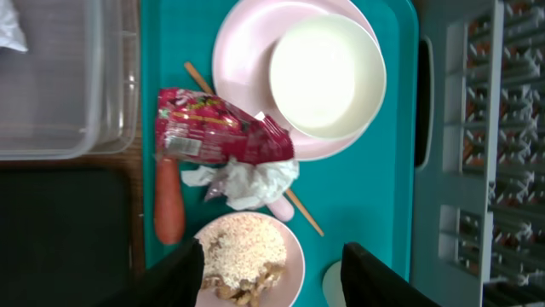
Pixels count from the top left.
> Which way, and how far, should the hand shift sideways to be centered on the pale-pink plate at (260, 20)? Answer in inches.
0.5 inches left
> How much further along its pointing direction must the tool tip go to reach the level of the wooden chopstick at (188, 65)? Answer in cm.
Around 22.0 centimeters
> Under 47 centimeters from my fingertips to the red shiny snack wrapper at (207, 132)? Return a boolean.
True
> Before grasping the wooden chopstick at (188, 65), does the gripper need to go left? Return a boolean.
True
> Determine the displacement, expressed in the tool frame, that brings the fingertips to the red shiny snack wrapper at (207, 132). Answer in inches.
2.5 inches left; 1.1 inches down; 7.1 inches forward
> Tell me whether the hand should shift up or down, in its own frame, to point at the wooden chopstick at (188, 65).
Up
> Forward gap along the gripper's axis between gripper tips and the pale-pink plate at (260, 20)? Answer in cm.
Around 24.6 centimeters
